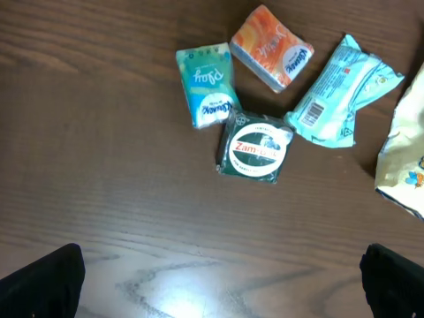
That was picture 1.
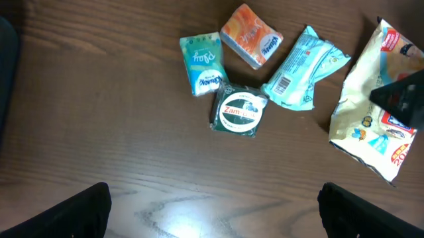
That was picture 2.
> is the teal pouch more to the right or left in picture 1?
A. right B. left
A
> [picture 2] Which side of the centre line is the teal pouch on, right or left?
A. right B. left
A
